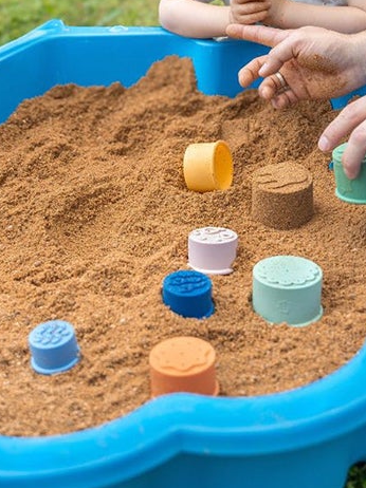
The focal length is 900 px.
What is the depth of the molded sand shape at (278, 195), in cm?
161.2
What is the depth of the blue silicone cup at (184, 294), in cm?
131.6
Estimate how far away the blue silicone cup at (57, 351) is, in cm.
122.7
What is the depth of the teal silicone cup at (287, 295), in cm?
130.7
